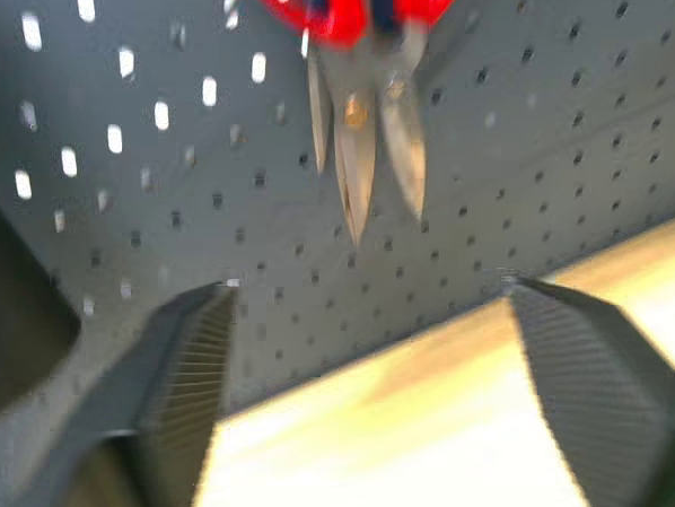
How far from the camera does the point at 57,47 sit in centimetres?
16.6

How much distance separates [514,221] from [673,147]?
10.5 centimetres

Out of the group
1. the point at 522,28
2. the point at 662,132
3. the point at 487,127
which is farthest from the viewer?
the point at 662,132

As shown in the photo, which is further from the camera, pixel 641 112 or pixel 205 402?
pixel 641 112

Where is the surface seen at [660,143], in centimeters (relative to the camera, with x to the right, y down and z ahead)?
(19.2, -6.5, 26.0)

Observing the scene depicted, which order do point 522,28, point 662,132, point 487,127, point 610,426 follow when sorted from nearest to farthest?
point 610,426
point 522,28
point 487,127
point 662,132

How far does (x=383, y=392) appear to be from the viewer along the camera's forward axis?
302 mm

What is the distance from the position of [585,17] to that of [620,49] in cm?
3.0

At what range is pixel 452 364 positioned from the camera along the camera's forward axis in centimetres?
29.6

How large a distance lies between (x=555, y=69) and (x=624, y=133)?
69mm

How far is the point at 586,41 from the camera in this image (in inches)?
8.33

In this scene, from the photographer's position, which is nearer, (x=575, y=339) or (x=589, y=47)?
(x=575, y=339)

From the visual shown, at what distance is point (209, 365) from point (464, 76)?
0.594 feet

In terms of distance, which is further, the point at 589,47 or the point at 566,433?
the point at 589,47

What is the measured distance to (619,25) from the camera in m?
0.21

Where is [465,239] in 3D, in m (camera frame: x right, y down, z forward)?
(0.078, -0.008, 0.271)

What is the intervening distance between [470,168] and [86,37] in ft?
0.61

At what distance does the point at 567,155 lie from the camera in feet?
0.82

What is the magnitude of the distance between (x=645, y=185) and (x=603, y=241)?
0.140ft

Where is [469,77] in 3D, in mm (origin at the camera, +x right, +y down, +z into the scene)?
(61, -82, 206)

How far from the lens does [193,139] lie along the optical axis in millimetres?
198

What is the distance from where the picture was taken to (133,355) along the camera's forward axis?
2.78 inches

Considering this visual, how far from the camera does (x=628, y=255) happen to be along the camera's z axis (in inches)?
11.78
